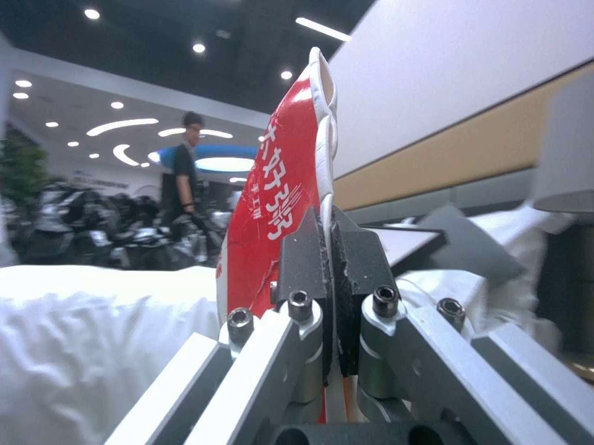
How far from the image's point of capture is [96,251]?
88.6cm

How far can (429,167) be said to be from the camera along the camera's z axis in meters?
1.589

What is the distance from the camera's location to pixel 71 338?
431 millimetres

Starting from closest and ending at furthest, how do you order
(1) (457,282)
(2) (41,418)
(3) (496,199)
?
(2) (41,418), (1) (457,282), (3) (496,199)

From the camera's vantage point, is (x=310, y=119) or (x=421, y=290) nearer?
(x=310, y=119)

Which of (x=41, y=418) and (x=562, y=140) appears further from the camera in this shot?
(x=562, y=140)

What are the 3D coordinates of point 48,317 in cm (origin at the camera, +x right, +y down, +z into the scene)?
(-35.4, 10.3, 42.7)

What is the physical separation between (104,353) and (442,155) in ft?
5.080

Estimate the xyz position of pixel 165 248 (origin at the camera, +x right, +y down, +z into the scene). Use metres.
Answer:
(-0.431, 0.068, 0.989)

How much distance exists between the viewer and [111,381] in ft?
1.422

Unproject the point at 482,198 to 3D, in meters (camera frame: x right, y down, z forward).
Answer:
(0.803, -0.075, 1.288)

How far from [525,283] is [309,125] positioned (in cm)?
94.2

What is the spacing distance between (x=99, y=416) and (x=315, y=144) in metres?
0.463

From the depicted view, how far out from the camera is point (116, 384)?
1.423 ft

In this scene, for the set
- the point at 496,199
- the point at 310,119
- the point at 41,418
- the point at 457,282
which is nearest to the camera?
the point at 310,119

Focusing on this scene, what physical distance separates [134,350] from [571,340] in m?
1.170

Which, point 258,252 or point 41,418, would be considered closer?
point 258,252

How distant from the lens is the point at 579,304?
89.8cm

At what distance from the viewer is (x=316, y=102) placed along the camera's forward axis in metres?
0.163

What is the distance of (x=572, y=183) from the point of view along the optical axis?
0.768 meters

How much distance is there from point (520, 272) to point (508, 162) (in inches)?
21.28

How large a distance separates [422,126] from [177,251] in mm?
1413

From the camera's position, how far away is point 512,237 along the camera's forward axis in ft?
3.104
